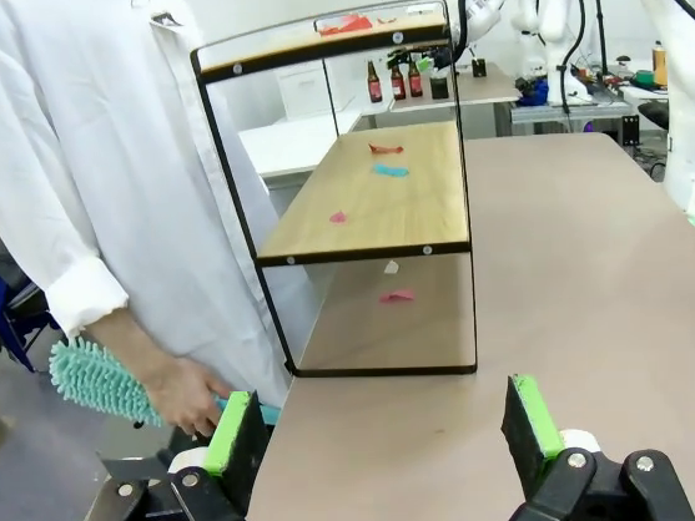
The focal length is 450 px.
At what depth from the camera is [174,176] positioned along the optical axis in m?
0.53

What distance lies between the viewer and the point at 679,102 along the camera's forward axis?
0.77 metres

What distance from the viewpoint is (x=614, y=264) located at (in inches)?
21.87

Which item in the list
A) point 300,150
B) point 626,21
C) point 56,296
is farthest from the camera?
point 626,21

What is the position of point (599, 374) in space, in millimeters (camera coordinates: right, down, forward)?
(261, 119, 411)

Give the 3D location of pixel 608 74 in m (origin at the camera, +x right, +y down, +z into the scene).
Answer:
(1.453, -1.043, 2.090)

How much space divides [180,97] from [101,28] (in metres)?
0.15

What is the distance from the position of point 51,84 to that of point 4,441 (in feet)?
6.51

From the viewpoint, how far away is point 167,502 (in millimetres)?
88

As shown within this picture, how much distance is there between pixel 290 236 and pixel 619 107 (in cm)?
196.4

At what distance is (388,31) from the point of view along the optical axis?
300 mm

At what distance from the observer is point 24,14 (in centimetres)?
37.4

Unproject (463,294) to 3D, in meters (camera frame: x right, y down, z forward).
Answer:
(0.152, 0.045, 0.579)

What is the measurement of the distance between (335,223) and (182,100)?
0.28 meters

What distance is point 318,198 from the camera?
20.35 inches

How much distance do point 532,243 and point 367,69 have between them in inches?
70.09

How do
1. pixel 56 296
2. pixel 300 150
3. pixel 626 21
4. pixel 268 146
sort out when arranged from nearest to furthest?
pixel 56 296 < pixel 300 150 < pixel 268 146 < pixel 626 21

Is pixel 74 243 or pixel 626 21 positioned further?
pixel 626 21

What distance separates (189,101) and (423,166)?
12.54 inches

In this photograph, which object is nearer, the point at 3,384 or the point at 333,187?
the point at 333,187

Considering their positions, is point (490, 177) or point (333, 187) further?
point (490, 177)

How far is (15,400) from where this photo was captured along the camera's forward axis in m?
1.79

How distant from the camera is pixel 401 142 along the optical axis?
25.54 inches
